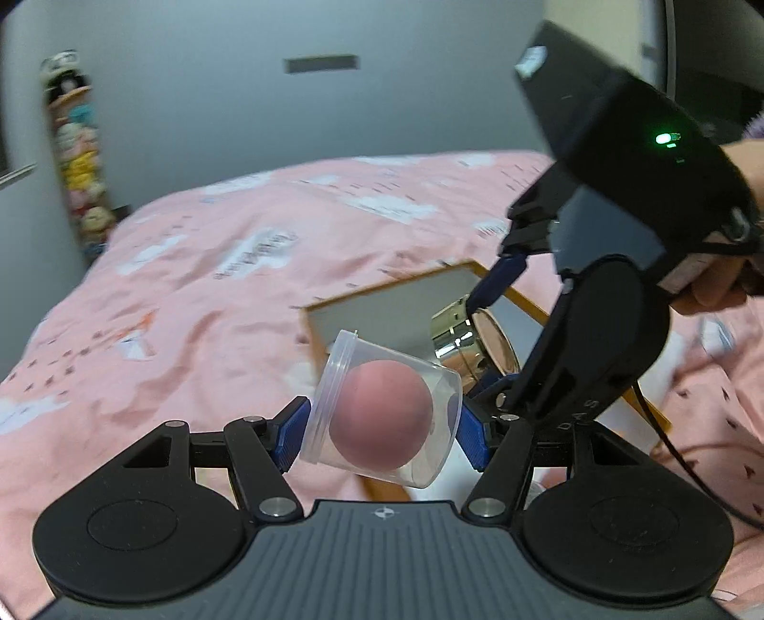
Compare the pink ball with the pink bedspread at column 184, row 319: which one is closer to the camera?
Answer:
pink ball
What is the true 3D distance from the pink bedspread at column 184, row 319 to the pink ball at column 383, row 412 in mm? Number only.
Answer:
451
